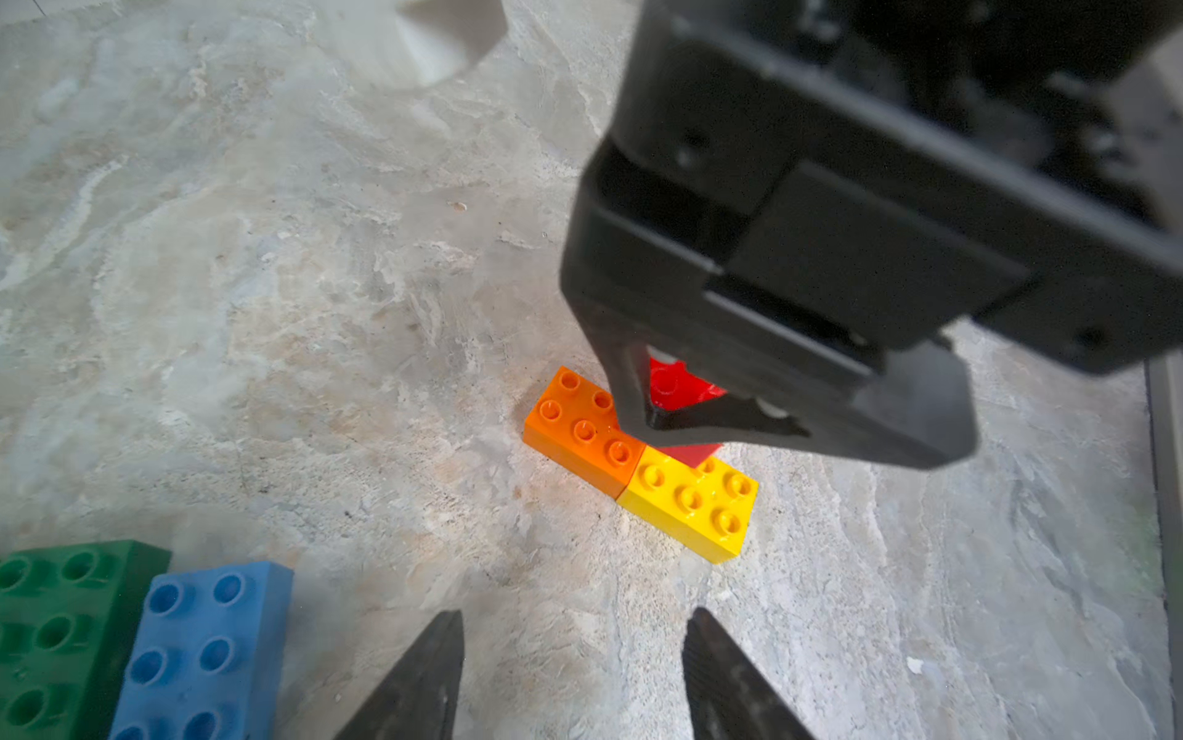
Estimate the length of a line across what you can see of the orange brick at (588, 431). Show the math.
True size ≈ 4.6 cm
Edge pixels: (539, 400), (637, 462)
Apparent size = √((637 - 539)² + (462 - 400)²) = 116 px
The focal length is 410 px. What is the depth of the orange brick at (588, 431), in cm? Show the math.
Depth = focal length × true size / apparent size = 410 × 4.6 / 116 = 16.3 cm
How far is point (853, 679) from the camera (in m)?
0.154
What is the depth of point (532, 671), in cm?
13.8
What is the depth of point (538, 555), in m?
0.156
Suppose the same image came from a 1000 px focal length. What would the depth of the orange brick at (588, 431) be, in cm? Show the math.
Depth = focal length × true size / apparent size = 1000 × 4.6 / 116 = 39.7 cm
